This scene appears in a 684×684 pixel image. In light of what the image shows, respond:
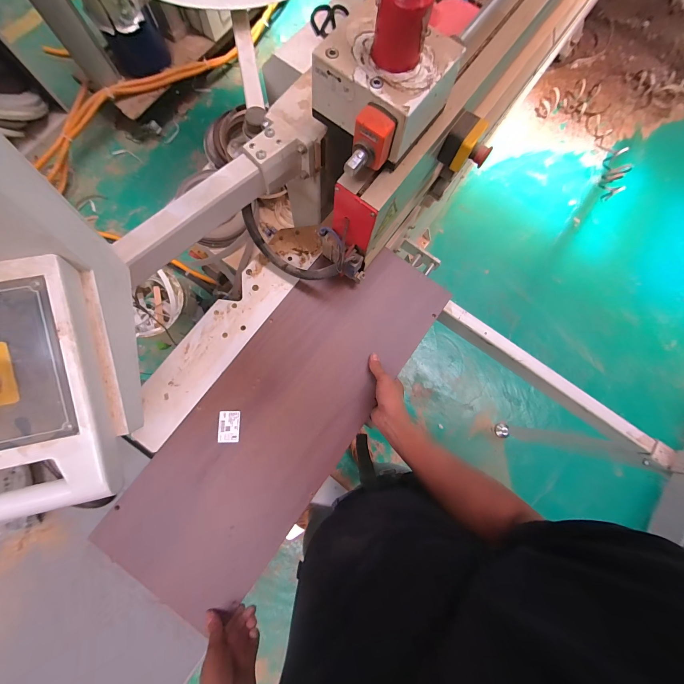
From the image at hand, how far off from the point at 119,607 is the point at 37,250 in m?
0.667

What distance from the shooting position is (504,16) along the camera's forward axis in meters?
0.527

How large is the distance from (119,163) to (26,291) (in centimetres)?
189.6

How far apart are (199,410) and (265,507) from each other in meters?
0.229

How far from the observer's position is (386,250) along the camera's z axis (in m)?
0.679

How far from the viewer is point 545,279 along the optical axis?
1.617 meters

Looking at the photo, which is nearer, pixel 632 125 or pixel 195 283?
pixel 195 283

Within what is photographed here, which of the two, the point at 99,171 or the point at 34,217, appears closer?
the point at 34,217

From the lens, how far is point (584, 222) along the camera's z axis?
1.640 meters

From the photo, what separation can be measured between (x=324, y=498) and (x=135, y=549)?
99.3 centimetres

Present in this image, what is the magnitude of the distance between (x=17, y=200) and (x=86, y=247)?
0.079 meters

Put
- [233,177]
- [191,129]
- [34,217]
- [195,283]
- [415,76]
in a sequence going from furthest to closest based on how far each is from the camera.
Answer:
[191,129]
[195,283]
[233,177]
[415,76]
[34,217]

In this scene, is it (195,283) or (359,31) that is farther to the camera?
(195,283)

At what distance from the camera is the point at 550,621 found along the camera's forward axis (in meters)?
0.178

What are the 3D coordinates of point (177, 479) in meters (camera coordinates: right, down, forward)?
(-0.316, 0.262, 0.562)

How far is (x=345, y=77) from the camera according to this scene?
14.99 inches

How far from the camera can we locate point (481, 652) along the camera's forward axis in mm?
186

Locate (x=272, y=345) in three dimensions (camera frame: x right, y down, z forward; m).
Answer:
(-0.146, 0.006, 0.617)

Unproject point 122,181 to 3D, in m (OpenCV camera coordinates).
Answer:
(-1.213, -0.884, 1.623)

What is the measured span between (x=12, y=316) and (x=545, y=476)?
1681mm

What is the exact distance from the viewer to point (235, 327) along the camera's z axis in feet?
2.038

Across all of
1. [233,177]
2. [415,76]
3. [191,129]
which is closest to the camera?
[415,76]

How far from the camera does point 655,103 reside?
1.789m
